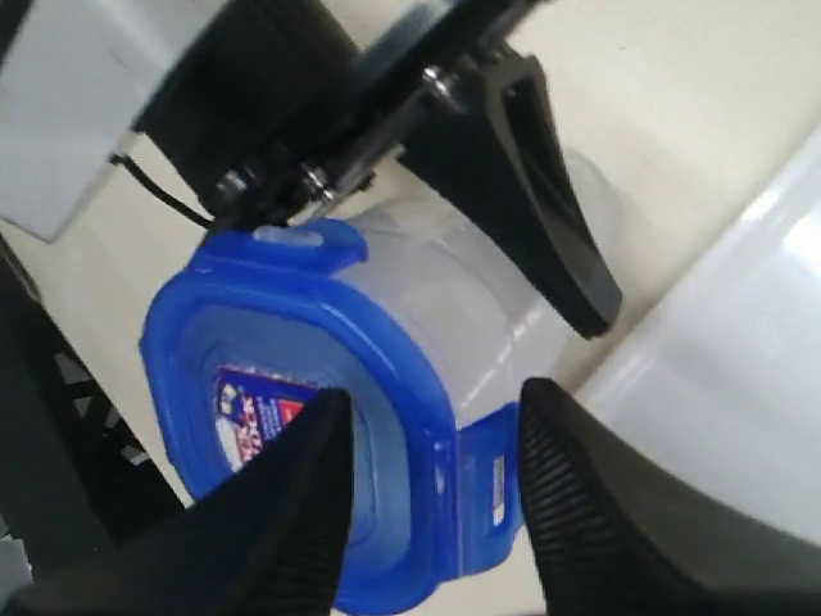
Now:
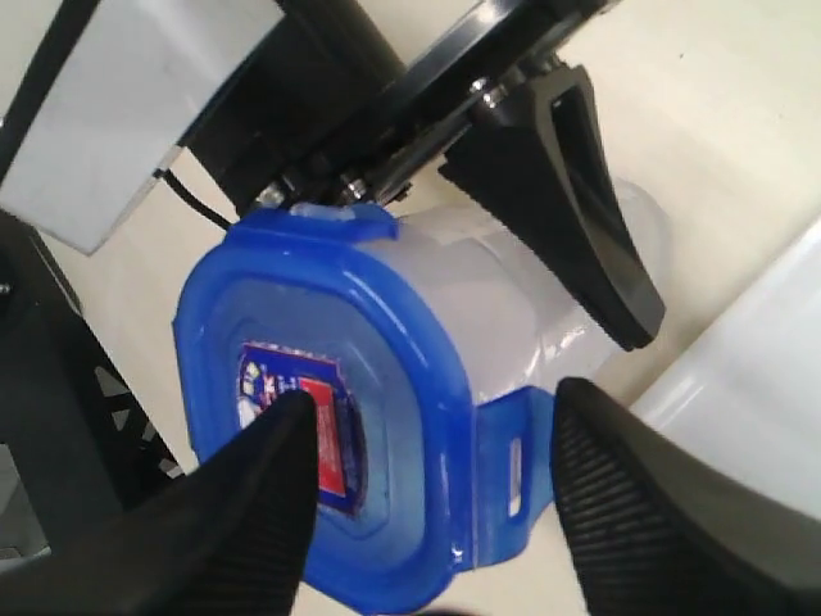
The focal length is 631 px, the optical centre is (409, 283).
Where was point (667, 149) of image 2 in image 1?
[617, 136]
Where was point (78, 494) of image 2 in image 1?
[40, 483]
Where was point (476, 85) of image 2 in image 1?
[429, 72]
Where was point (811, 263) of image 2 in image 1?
[748, 245]
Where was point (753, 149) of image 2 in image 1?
[696, 136]
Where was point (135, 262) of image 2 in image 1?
[95, 248]
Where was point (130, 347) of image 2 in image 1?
[91, 334]
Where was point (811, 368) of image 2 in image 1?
[748, 344]
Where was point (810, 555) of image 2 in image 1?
on the gripper
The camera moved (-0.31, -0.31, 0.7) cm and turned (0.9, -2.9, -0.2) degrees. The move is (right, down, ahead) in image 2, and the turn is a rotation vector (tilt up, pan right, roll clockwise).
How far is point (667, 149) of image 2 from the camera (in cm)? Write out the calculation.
Match in image 1: (617, 136)
Lens distortion: small
Without the rotation = (617, 136) rotated by (-0.9, 2.9, 0.2) degrees = (653, 145)
Disparity in x = 653 − 667 = -14 px
Pixels from centre = 653 − 409 = 244 px
Depth = (focal length × move right − pixels from centre × move ahead) / disparity = (631 × (-0.31) − 244 × 0.7) / (-14) = (-195.61 − 170.8) / (-14) = -366.41 / (-14) = 26.2 cm
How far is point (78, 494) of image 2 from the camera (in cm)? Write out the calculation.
Match in image 1: (40, 483)
Lens distortion: small
Without the rotation = (40, 483) rotated by (-0.9, 2.9, 0.2) degrees = (79, 487)
Disparity in y = 487 − 494 = -7 px, too small to triangulate
Estimated depth ≈ 47.9 cm
